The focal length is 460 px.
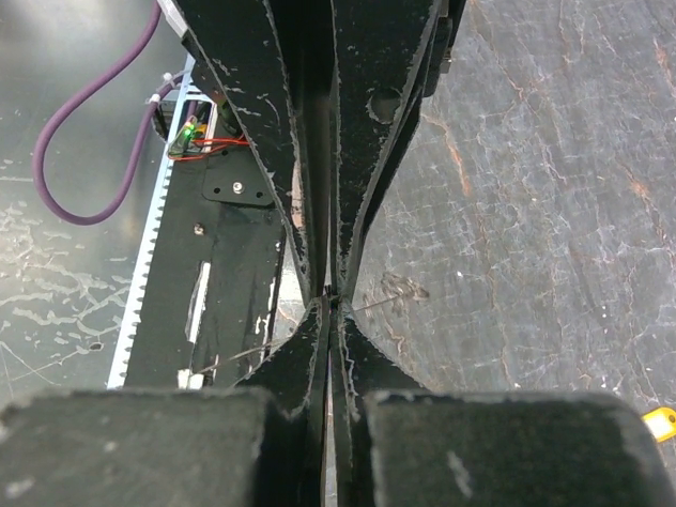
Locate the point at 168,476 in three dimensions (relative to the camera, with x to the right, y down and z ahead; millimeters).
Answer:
(-11, 15, 30)

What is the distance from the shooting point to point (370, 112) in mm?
111

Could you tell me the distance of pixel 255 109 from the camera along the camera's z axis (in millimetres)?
114

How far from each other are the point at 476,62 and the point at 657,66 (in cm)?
19.2

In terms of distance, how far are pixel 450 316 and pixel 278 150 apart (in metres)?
0.318

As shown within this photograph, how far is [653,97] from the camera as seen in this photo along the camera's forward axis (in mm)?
475

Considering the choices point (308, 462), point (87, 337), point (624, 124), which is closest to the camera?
point (308, 462)

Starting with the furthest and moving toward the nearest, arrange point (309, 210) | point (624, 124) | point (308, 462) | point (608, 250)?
point (624, 124) > point (608, 250) > point (309, 210) > point (308, 462)

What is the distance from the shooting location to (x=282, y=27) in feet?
0.324

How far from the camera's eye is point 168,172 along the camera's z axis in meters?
0.443

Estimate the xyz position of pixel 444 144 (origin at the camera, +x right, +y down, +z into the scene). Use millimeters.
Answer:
(105, -107, 457)

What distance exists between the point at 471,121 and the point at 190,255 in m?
0.302

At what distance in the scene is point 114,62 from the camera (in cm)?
47.9

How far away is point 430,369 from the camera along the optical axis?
39.3 cm

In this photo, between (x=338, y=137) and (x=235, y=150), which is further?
(x=235, y=150)

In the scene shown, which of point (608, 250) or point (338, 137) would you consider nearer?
point (338, 137)

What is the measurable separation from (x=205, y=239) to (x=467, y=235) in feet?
0.790

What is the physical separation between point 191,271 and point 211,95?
16.9 centimetres

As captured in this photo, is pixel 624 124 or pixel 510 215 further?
pixel 624 124

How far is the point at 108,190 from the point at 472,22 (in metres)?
0.416

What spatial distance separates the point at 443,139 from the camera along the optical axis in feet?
1.505

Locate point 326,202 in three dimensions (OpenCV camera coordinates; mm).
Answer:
(-3, -15, 134)

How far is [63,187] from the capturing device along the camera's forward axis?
1.433 ft
